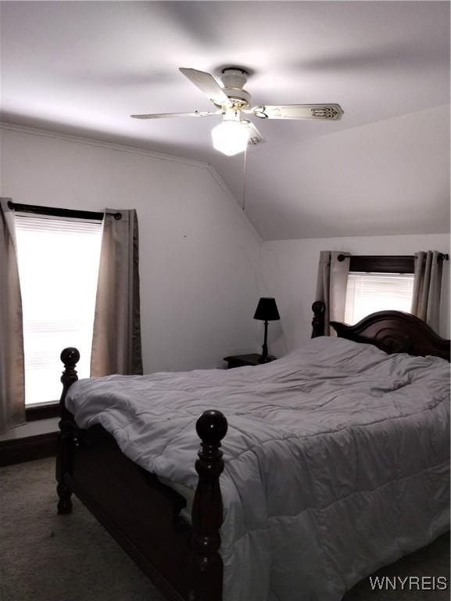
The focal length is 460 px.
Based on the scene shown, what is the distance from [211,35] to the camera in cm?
187

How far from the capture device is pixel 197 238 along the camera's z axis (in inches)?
169

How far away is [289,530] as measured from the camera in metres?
1.71

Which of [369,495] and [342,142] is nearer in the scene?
[369,495]

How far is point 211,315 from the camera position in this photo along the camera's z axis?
14.5ft

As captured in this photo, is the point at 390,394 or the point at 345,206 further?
the point at 345,206

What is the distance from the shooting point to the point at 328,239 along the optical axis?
4043mm

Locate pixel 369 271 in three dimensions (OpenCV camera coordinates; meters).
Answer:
(1.14, -0.23, 3.66)

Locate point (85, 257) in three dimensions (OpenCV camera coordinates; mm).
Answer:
(-1110, -338, 3668)

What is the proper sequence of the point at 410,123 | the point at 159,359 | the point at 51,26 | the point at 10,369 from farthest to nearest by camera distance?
the point at 159,359
the point at 10,369
the point at 410,123
the point at 51,26

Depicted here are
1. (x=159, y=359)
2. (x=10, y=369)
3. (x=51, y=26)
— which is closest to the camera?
(x=51, y=26)

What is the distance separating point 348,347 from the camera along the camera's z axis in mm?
3383

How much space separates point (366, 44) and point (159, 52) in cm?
88

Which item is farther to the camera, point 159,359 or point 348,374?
point 159,359

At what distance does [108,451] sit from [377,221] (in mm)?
2547

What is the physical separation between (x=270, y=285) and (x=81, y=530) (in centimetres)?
283

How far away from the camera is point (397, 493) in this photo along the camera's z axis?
2143 mm

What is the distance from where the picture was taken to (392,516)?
210 centimetres

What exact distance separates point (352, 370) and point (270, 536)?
169cm

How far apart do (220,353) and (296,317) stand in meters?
0.82

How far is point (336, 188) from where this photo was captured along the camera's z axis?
3523mm

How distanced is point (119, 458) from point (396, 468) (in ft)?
4.22

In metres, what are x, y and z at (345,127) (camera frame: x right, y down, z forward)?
(0.77, -1.11, 2.97)
